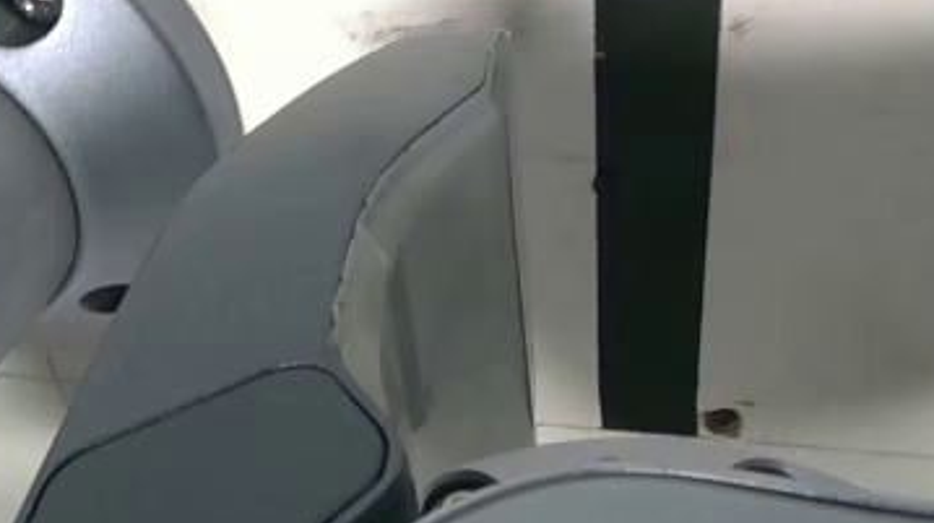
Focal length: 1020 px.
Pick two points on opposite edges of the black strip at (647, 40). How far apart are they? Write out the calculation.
Physical size ≈ 1.9 cm
Edge pixels: (597, 40), (716, 40)
Size in the image = 716 - 597 = 119 px
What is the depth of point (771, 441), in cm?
21.0
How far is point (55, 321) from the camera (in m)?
0.19
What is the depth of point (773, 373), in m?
0.20
